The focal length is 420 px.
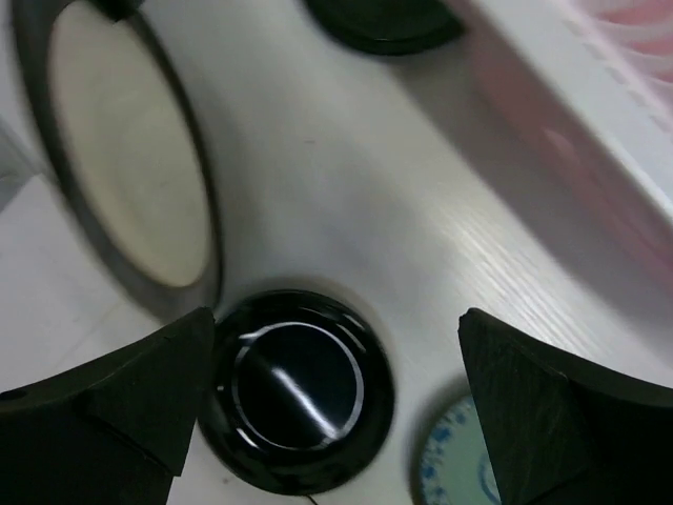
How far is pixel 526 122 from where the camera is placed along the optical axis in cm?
23.5

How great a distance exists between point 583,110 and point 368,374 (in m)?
0.215

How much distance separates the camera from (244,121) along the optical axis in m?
0.305

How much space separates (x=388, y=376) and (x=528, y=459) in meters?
0.196

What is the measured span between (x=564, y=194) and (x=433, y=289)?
0.106 m

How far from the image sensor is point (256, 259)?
31.1 centimetres

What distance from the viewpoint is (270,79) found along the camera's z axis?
300 mm

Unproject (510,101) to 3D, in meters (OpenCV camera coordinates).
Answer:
(0.093, -0.087, 0.229)

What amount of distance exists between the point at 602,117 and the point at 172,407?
0.159 meters

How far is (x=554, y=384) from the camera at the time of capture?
0.277 feet

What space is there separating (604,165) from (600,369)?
9.0cm

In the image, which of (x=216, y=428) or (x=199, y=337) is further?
(x=216, y=428)

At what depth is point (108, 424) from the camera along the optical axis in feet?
0.265

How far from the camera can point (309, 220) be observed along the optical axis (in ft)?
0.994

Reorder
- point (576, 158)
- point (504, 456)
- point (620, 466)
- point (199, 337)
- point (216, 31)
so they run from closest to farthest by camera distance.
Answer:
point (620, 466) → point (504, 456) → point (199, 337) → point (576, 158) → point (216, 31)

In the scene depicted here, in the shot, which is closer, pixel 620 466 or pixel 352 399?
pixel 620 466

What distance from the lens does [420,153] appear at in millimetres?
287

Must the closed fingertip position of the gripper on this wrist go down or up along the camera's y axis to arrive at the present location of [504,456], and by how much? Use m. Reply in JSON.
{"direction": "down", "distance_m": 0.032}

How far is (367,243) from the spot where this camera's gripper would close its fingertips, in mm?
153

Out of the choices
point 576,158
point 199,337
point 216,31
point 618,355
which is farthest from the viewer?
point 216,31

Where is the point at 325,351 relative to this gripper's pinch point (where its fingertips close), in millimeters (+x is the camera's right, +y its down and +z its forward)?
(-11, 47, 152)

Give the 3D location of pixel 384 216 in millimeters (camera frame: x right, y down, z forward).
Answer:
(28, -29, 294)

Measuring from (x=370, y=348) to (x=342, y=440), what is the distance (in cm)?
7.3

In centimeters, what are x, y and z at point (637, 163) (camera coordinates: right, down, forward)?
(9.6, -3.1, 13.4)

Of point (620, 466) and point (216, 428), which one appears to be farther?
point (216, 428)

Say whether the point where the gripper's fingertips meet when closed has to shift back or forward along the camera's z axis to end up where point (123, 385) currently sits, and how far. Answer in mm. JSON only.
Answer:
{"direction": "back", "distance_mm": 63}

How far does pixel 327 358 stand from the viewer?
301mm
